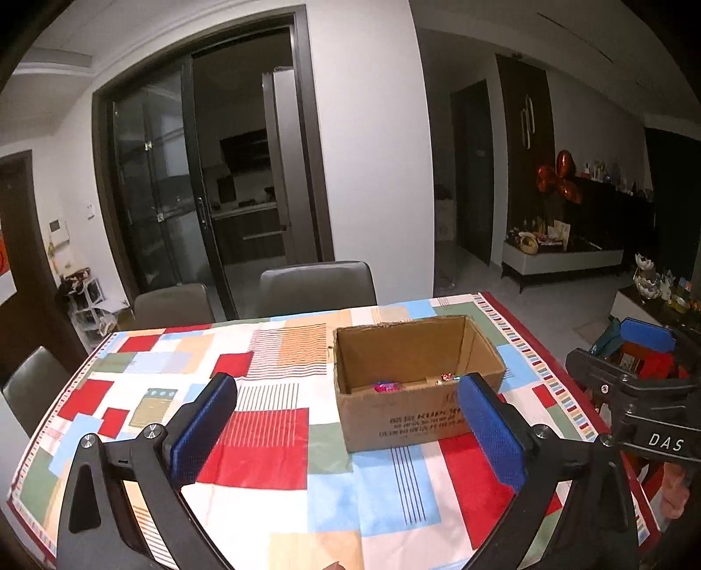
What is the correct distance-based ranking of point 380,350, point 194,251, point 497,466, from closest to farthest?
point 497,466 < point 380,350 < point 194,251

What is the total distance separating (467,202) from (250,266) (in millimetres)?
2940

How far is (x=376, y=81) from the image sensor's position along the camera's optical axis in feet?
3.501

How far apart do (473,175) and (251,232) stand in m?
2.892

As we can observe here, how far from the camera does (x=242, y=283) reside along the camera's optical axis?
9.570 feet

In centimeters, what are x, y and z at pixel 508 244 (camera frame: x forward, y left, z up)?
(223.3, -155.3, 52.2)

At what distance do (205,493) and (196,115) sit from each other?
179.0 centimetres

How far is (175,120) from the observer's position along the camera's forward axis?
1.127 m

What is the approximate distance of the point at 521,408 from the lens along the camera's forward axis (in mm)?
396

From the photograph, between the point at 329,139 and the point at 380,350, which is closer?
the point at 380,350

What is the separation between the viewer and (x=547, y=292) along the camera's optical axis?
6.876ft

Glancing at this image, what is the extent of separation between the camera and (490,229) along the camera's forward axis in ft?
8.581

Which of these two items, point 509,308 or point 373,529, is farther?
point 509,308

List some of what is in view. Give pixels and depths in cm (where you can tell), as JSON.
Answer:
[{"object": "patchwork cloth", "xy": [272, 443], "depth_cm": 40.8}, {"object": "pink wrapped snack", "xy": [388, 386]}, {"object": "open cardboard box", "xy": [408, 421], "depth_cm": 34.1}]

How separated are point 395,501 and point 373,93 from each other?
5.171 feet

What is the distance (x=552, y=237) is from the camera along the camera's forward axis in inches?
79.88

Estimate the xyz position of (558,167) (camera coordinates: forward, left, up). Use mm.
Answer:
(1861, -2155, 1326)

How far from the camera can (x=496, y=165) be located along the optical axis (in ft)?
7.194
